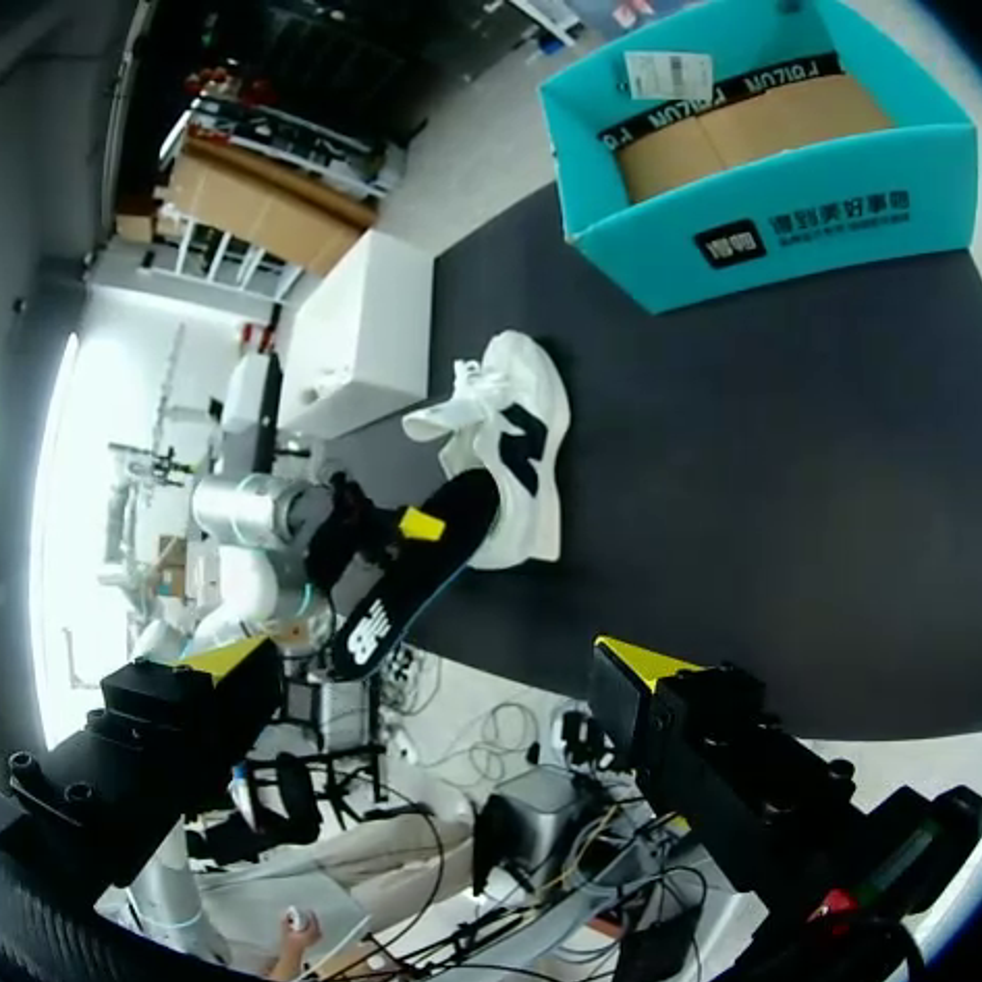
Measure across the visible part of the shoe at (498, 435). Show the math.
Actual span ≈ 25.5 cm
Endpoints: (462, 361), (557, 557)
Apparent span = √((557 − 462)² + (557 − 361)²) = 218 px
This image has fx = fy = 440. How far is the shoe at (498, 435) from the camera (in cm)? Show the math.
Depth = focal length × actual span / apparent span = 440 × 25.5 / 218 = 51.5 cm
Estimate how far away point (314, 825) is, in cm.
183.7
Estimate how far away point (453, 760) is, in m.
1.606
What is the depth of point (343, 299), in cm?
83.6
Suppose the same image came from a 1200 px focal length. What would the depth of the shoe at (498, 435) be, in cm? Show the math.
Depth = focal length × actual span / apparent span = 1200 × 25.5 / 218 = 140.4 cm
